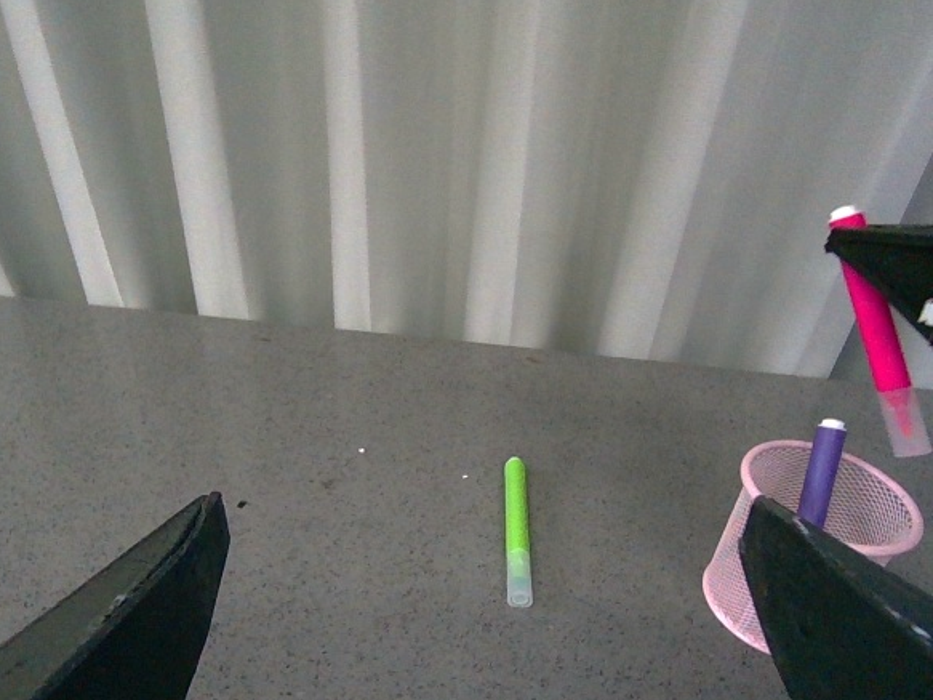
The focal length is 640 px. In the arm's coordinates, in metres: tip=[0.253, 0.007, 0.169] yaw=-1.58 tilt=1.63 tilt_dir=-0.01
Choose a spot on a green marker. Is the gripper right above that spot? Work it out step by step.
Green marker: pixel (519, 547)
Going straight down, the gripper lands: below the image
Gap right in the image: about 0.064 m
Gap up in the image: about 0.252 m
Image right, in the arm's axes = (cos(yaw), sin(yaw)) = (cos(-1.58), sin(-1.58)) = (-0.009, -1.000)
Image up, in the arm's axes = (-sin(yaw), cos(yaw)) = (1.000, -0.009)
Move = gap right * image right + gap up * image up = 0.064 * (-0.009, -1.000) + 0.252 * (1.000, -0.009) = (0.251, -0.066) m
New position = tip + move = (0.253, 0.007) + (0.251, -0.066) = (0.504, -0.059) m
Distance to move = sqrt(0.251^2 + (-0.066)^2) = 0.260 m
Lined up (within 0.02 m)? 0.260 >= 0.02, so no
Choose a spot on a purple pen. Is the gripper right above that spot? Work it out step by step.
Purple pen: pixel (828, 442)
Going straight down, the gripper lands: below the image
Gap right in the image: about 0.229 m
Gap up in the image: about 0.229 m
Image right, in the arm's axes = (cos(yaw), sin(yaw)) = (cos(-1.58), sin(-1.58)) = (-0.009, -1.000)
Image up, in the arm's axes = (-sin(yaw), cos(yaw)) = (1.000, -0.009)
Move = gap right * image right + gap up * image up = 0.229 * (-0.009, -1.000) + 0.229 * (1.000, -0.009) = (0.227, -0.231) m
New position = tip + move = (0.253, 0.007) + (0.227, -0.231) = (0.480, -0.224) m
Distance to move = sqrt(0.227^2 + (-0.231)^2) = 0.324 m
Lined up (within 0.02 m)? 0.324 >= 0.02, so no
